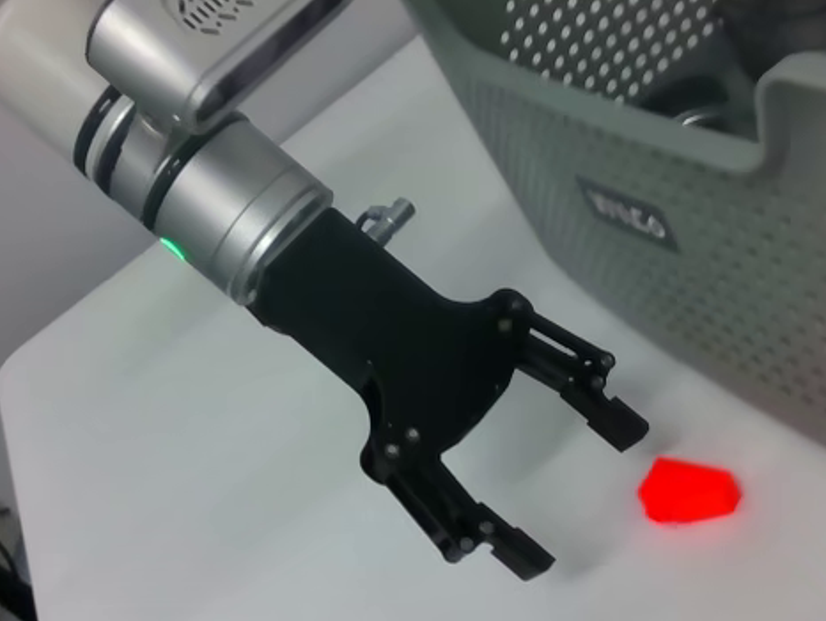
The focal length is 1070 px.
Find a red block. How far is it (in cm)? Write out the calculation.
Location: (688, 492)
Endpoints: (637, 491), (741, 491)
Size in pixels = 741 - 637 = 104 px
Actual size: about 3.8 cm
Distance = focal length * actual size / size in pixels = 1070 * 3.8 / 104 = 39.1 cm
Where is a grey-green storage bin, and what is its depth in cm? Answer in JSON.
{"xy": [766, 206], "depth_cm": 31.3}
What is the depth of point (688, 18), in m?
0.59
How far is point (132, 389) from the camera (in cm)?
71.7
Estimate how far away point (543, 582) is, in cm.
43.2
